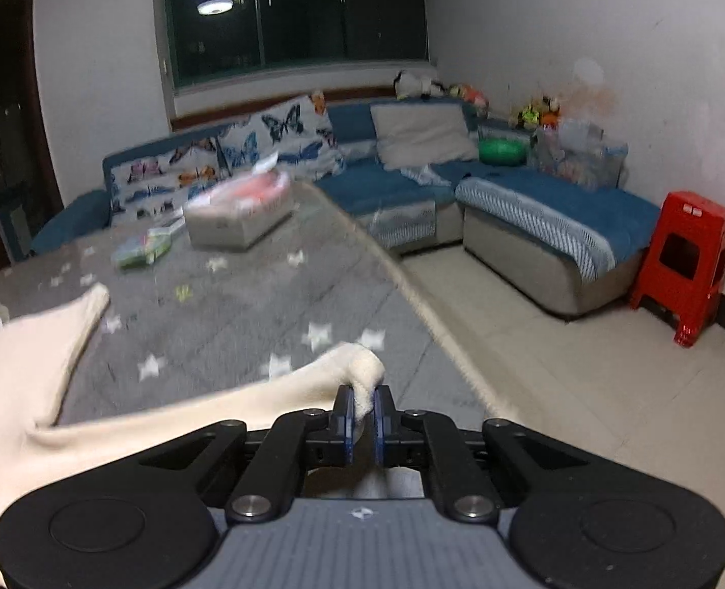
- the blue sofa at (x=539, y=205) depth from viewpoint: 1.3 m.
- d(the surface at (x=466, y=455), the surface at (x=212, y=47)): 3.0 m.
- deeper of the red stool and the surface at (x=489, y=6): The surface at (x=489, y=6).
